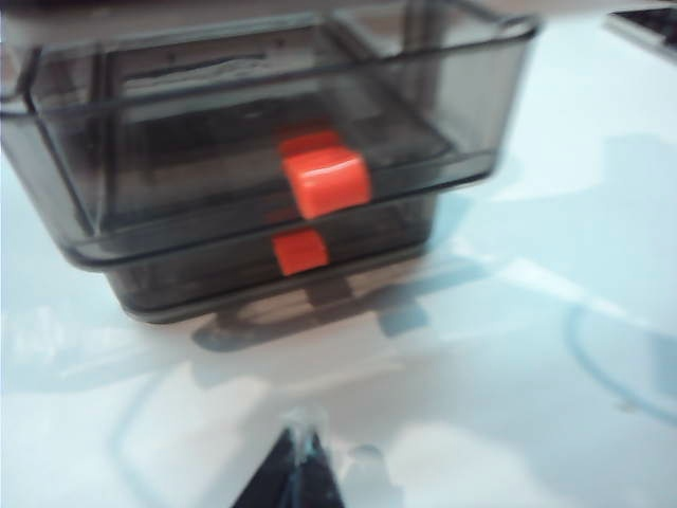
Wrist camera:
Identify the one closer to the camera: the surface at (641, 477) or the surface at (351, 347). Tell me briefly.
The surface at (641, 477), by the look of it.
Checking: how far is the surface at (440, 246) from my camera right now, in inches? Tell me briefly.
Looks like 8.4 inches.
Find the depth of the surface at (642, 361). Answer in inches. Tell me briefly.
6.5 inches from the camera.
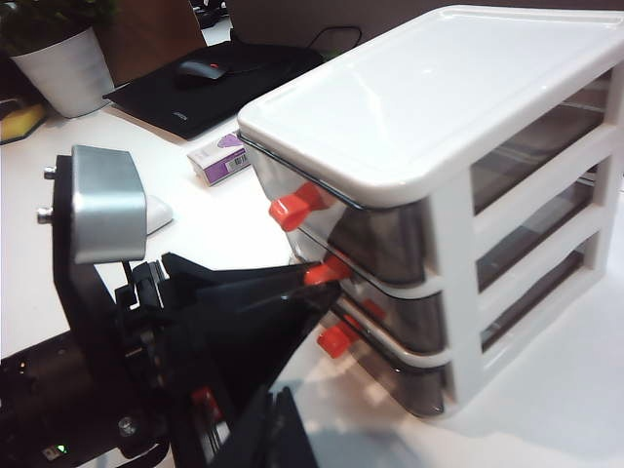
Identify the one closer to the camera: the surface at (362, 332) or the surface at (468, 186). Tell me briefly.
The surface at (468, 186), by the look of it.
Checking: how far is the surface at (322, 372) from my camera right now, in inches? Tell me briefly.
Looks like 11.4 inches.
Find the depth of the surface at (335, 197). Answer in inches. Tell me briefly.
7.0 inches from the camera.
